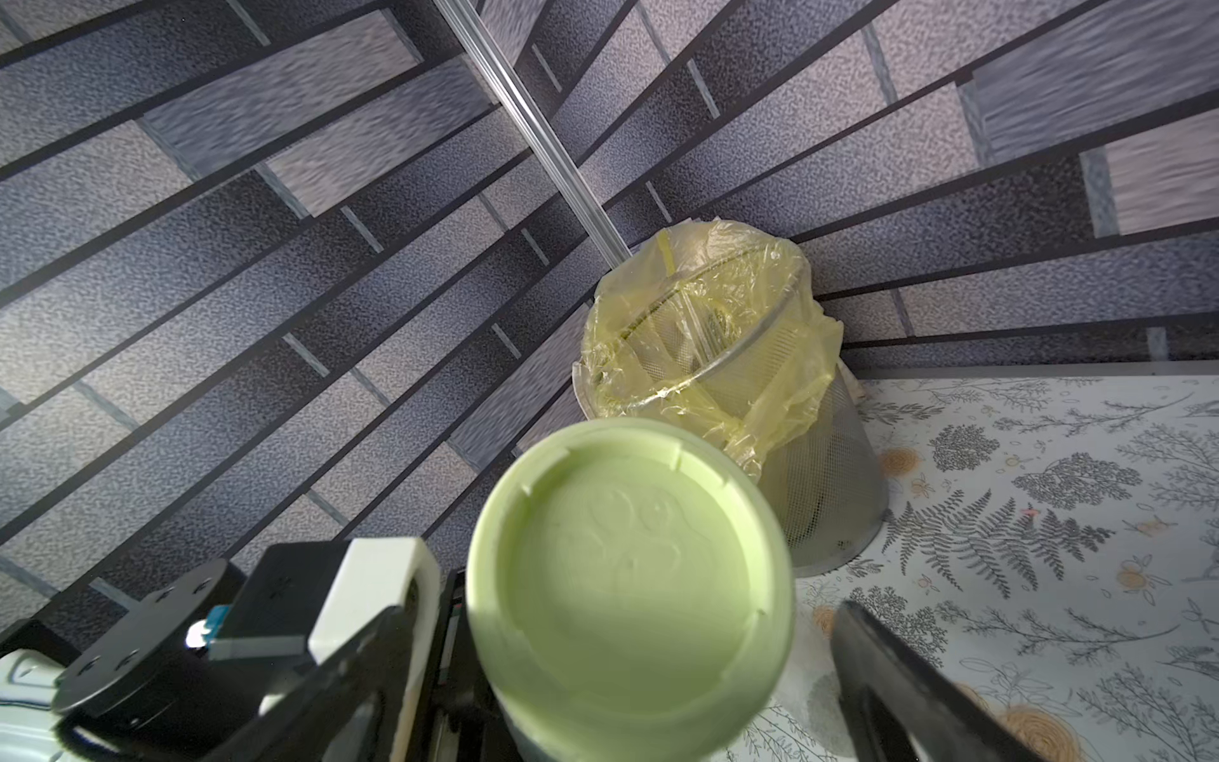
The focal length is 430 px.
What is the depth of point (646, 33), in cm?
54.8
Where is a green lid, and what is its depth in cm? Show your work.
Location: (628, 573)
Edge pixels: (466, 591), (792, 586)
Size in the image = √((792 - 466)² + (591 - 586)²) = 326 px
Physical size ≈ 8.1 cm
Depth = focal length · physical size / size in the image = 430 · 8.1 / 326 = 10.7 cm
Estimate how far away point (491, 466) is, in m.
0.74
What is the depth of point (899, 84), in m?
0.42
